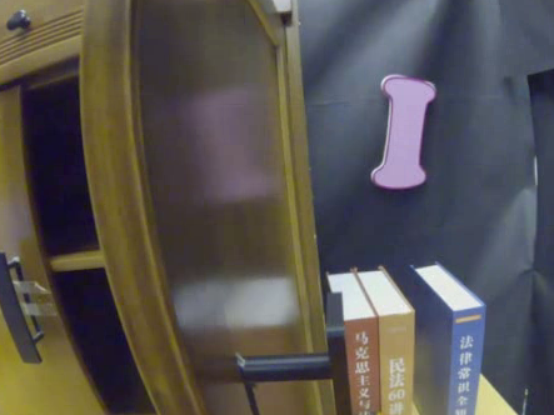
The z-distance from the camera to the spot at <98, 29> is 8.4 cm.
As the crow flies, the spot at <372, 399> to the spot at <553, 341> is 70.8 cm.
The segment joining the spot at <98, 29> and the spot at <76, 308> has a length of 42.6 cm.
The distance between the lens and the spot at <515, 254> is 96.0 cm.
